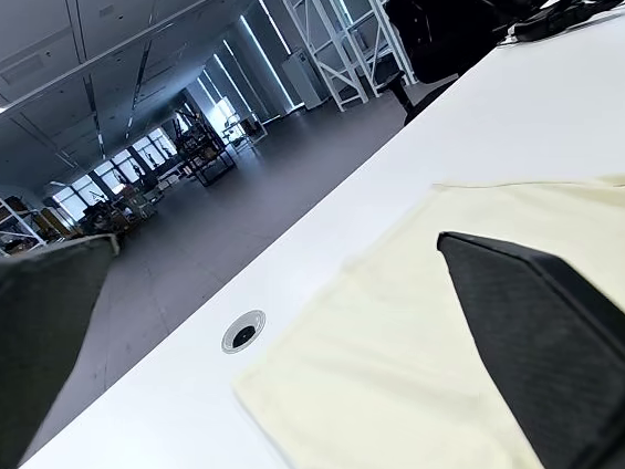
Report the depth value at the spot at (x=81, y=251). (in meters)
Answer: 0.079
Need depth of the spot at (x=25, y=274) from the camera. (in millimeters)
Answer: 60
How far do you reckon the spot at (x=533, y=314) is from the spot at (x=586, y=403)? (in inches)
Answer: 0.6
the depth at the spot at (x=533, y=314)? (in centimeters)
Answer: 6.2
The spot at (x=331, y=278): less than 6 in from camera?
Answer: No
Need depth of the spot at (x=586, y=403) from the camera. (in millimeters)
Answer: 50
